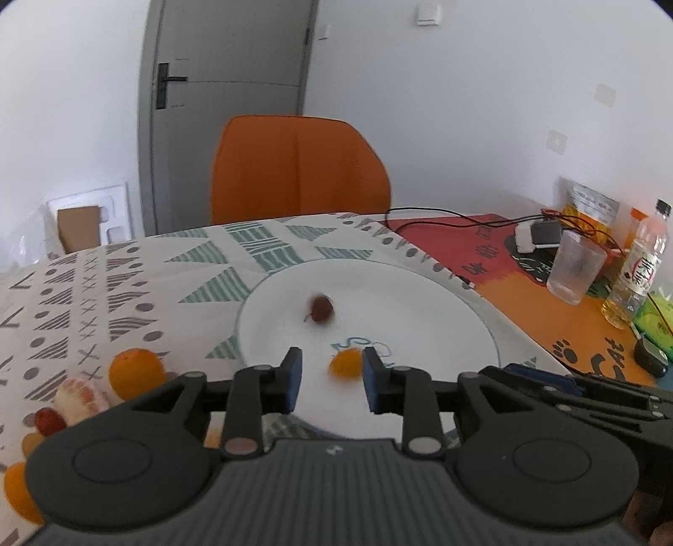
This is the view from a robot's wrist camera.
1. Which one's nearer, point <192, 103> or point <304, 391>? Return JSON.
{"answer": "point <304, 391>"}
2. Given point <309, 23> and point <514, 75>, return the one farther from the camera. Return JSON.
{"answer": "point <309, 23>"}
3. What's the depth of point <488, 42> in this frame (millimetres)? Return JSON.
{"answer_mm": 636}
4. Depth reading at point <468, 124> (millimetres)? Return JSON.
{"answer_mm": 796}
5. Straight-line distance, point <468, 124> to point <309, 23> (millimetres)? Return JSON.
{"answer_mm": 1177}
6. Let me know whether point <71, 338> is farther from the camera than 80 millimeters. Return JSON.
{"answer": true}
